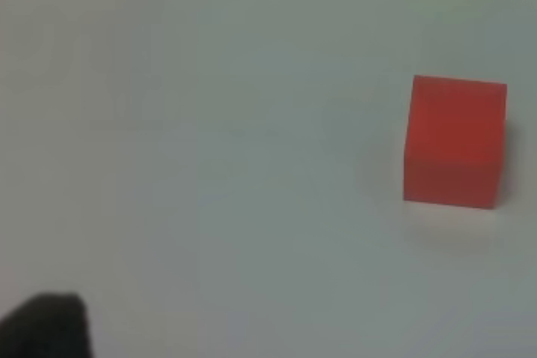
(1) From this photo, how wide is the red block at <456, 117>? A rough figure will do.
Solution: Around 39 millimeters, I'd say.
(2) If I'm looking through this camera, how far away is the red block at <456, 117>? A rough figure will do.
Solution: Depth: 377 millimeters.
